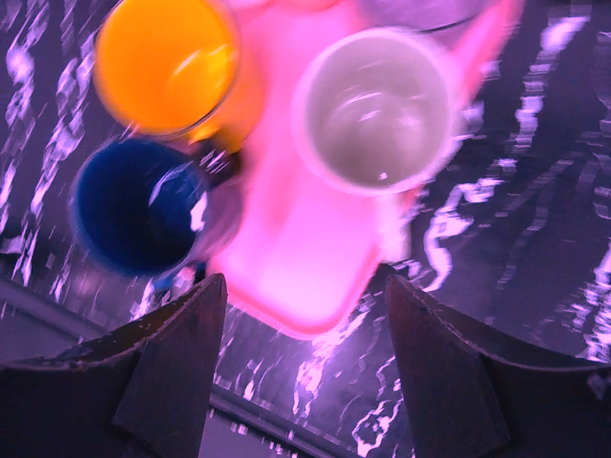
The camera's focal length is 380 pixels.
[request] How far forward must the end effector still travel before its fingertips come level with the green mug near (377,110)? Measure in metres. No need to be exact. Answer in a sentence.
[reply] Ignoring sideways offset, the green mug near (377,110) is ahead of the fingertips along the gripper's axis by 0.17 meters.
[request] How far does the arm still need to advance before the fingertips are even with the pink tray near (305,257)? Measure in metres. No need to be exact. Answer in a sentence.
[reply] Depth-wise, along the approach, the pink tray near (305,257) lies in front of the fingers by 0.09 meters.
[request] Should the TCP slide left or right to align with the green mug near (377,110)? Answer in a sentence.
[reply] With respect to the fingers, the green mug near (377,110) is located on the right.
